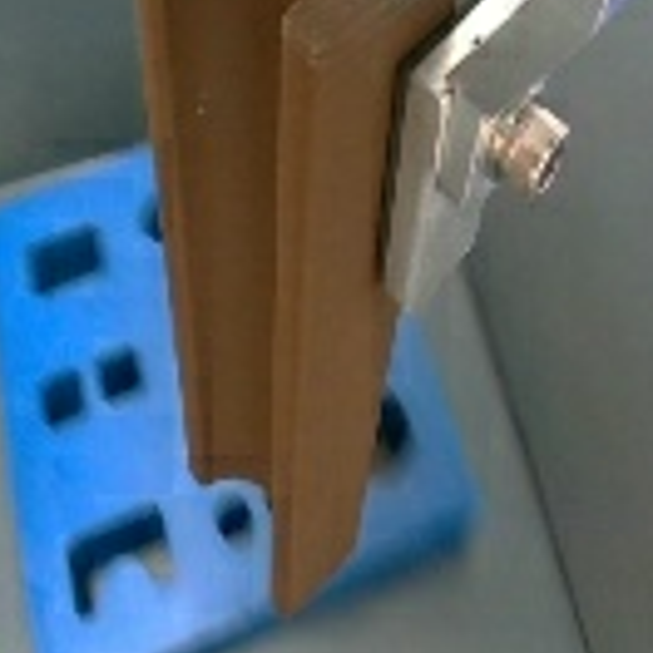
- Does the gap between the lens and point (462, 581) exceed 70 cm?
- no
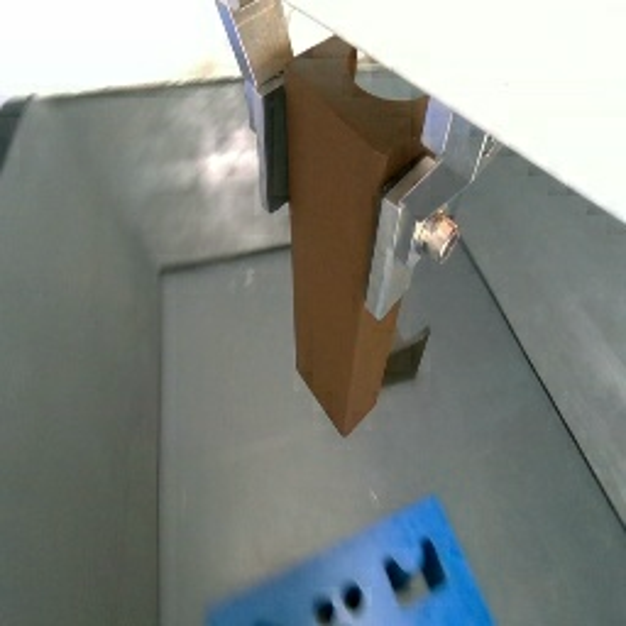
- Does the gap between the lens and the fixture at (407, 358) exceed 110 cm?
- no
